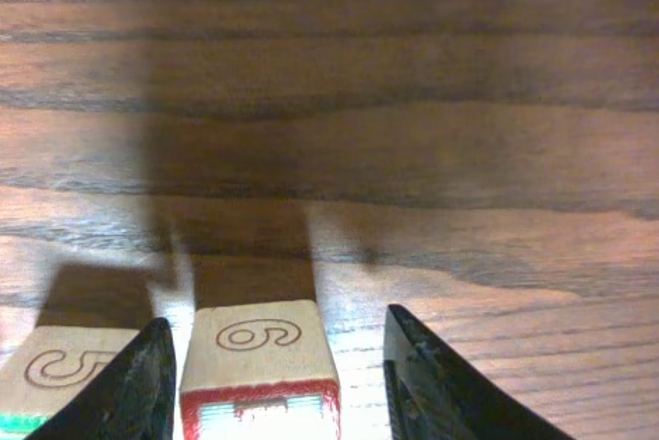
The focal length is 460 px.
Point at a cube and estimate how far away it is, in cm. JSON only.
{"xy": [260, 384], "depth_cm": 8.2}
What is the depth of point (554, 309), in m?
0.115
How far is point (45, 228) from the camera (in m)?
0.105
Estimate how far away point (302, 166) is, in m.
0.104
